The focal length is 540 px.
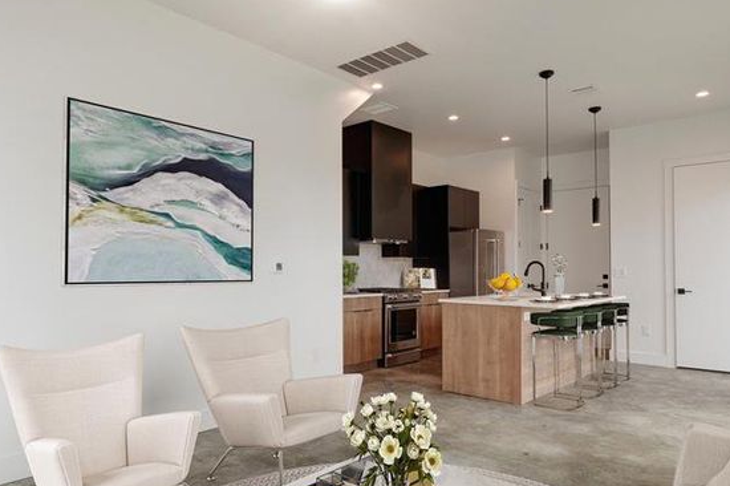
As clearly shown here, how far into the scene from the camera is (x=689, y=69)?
526 cm

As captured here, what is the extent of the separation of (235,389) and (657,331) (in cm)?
580

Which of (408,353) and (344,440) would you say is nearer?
(344,440)

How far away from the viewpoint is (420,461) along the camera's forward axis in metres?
1.66

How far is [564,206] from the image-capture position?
8.63 meters

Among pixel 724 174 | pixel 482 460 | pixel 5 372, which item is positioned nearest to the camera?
pixel 5 372

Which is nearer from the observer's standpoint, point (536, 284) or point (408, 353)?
point (408, 353)

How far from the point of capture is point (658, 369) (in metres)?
6.70

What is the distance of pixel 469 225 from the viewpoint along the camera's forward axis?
26.9 feet

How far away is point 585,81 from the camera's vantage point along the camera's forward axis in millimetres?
5485

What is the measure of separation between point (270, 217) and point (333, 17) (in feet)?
5.22

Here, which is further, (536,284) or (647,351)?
(536,284)

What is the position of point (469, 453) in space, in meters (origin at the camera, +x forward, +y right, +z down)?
(3.49, 0.65, 1.35)

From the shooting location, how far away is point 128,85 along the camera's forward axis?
11.4 feet

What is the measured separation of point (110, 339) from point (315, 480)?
2.05 metres

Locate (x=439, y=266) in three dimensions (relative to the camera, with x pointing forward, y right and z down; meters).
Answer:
(7.85, 1.03, 0.34)

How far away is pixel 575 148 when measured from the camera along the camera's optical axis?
8.33m

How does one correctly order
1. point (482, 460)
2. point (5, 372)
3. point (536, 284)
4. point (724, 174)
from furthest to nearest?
point (536, 284) > point (724, 174) > point (482, 460) > point (5, 372)

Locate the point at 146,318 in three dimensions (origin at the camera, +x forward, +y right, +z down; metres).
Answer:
(3.49, -1.50, 0.51)

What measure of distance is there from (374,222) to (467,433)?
9.99ft

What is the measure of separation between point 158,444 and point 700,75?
562cm

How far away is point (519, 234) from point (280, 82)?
200 inches

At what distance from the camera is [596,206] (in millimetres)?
6459
